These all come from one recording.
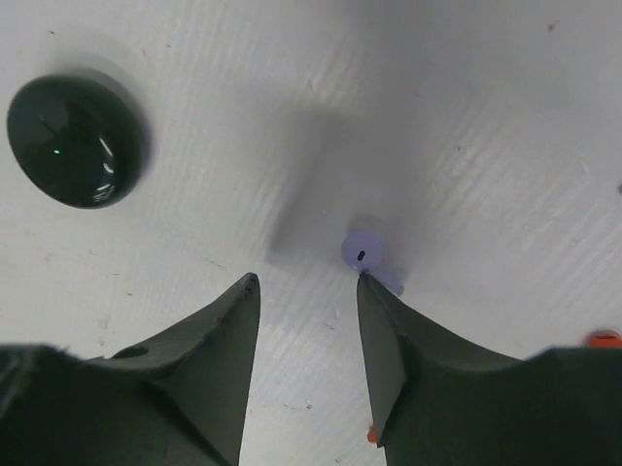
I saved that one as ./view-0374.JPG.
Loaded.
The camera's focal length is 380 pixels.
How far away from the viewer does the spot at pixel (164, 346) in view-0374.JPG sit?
7.8 centimetres
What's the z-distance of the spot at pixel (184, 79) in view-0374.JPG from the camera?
13.6 centimetres
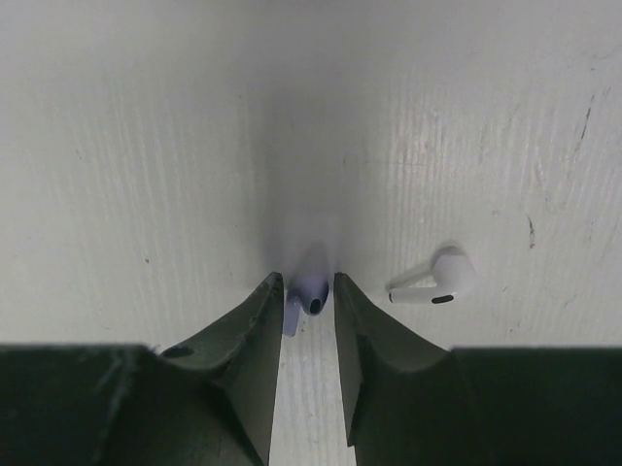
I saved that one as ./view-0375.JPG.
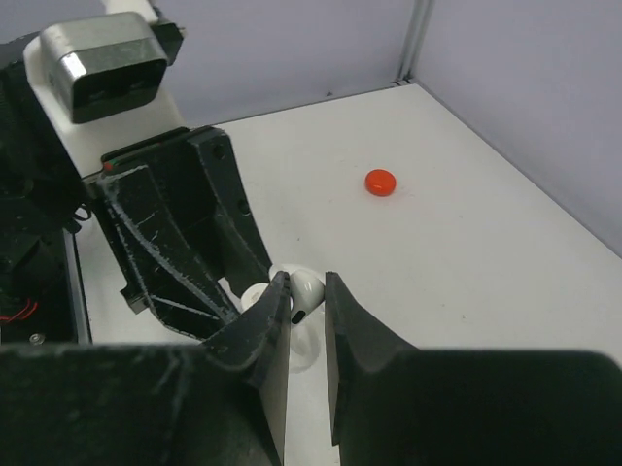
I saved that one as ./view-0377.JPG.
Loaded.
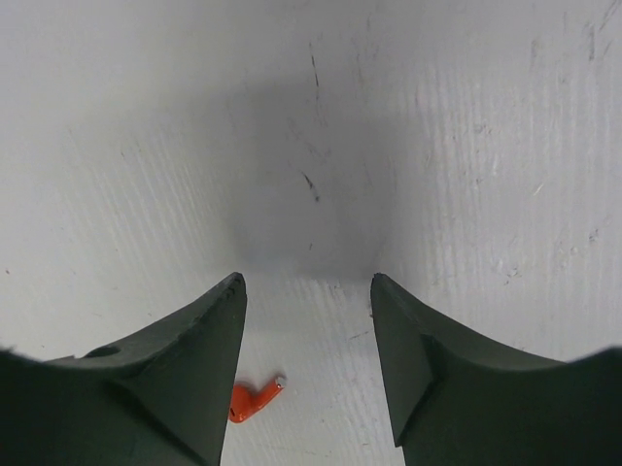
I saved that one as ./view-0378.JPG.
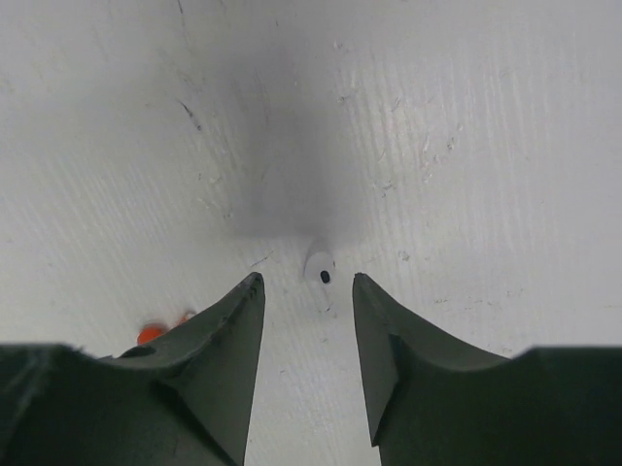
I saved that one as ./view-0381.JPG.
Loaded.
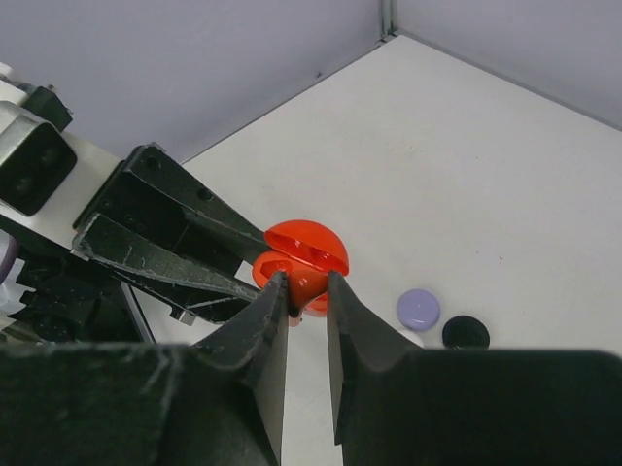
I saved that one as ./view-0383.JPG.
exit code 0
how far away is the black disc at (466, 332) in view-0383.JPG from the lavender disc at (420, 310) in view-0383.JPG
5.3 centimetres
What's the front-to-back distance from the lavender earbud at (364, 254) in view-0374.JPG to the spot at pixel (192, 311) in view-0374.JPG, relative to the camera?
2.8 centimetres
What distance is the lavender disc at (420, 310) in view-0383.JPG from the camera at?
43.1 centimetres
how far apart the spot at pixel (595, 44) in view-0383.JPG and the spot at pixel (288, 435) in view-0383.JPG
66.0 centimetres
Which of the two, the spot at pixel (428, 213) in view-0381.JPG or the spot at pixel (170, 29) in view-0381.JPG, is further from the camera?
the spot at pixel (428, 213) in view-0381.JPG
